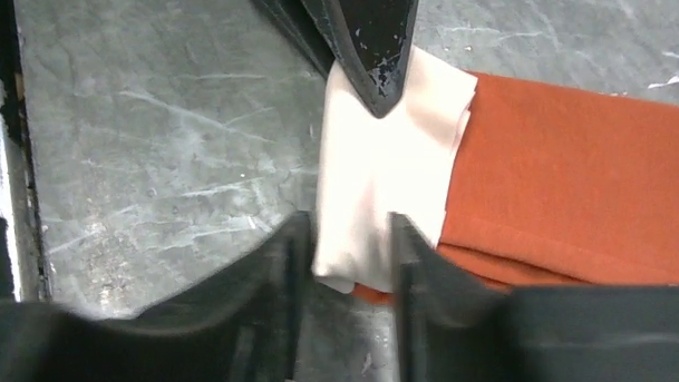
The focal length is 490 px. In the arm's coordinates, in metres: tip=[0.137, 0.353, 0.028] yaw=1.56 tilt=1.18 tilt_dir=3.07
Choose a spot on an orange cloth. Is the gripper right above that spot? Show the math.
Orange cloth: pixel (619, 189)
Going straight down, the gripper lands at: (350, 226)
Error right in the picture ~ 0.098 m
Error up in the picture ~ 0.017 m
Picture right, in the arm's axes = (cos(yaw), sin(yaw)) = (cos(1.56), sin(1.56)) = (0.011, 1.000)
Picture up, in the arm's axes = (-sin(yaw), cos(yaw)) = (-1.000, 0.011)
Move = error right * picture right + error up * picture up = 0.098 * (0.011, 1.000) + 0.017 * (-1.000, 0.011) = (-0.016, 0.098) m
Target = tip + move = (0.137, 0.353) + (-0.016, 0.098) = (0.121, 0.451) m
Length of the move = sqrt((-0.016)**2 + 0.098**2) = 0.099 m
Lined up (within 0.02 m)? 0.099 >= 0.02, so no
